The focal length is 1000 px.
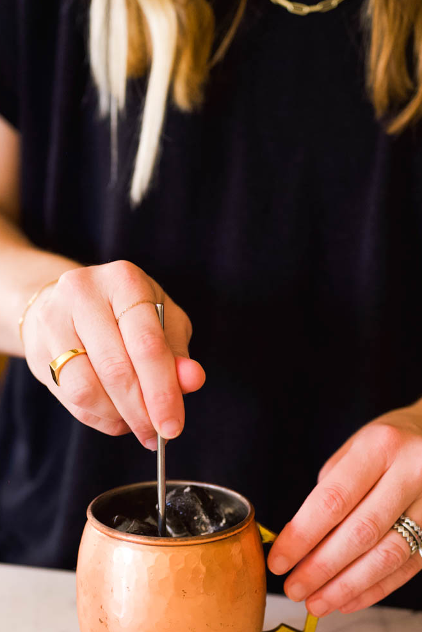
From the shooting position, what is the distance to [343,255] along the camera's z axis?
3.11 feet

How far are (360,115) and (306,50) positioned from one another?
8 cm

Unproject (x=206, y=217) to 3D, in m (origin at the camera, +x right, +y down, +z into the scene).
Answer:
(0.00, -0.09, 0.96)

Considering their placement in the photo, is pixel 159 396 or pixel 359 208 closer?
pixel 159 396

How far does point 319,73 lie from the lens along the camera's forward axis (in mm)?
932

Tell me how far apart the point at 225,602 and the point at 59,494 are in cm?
48

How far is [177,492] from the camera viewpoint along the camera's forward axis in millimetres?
648

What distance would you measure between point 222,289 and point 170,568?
44 centimetres

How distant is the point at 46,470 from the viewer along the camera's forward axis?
1.04 m

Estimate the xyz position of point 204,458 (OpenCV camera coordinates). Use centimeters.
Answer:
(-1, 14, 98)

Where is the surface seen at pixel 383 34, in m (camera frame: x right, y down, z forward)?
(0.15, -0.24, 0.90)

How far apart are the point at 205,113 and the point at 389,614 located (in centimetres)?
48

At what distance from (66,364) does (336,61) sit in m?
0.45

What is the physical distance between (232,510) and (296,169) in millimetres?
399

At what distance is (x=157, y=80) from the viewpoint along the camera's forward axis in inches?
34.8

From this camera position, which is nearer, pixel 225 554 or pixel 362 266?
pixel 225 554

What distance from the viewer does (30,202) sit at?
1.02m

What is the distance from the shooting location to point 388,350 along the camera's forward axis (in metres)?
0.96

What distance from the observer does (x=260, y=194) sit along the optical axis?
0.94 metres

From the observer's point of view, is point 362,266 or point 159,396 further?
point 362,266

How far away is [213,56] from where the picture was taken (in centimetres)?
94
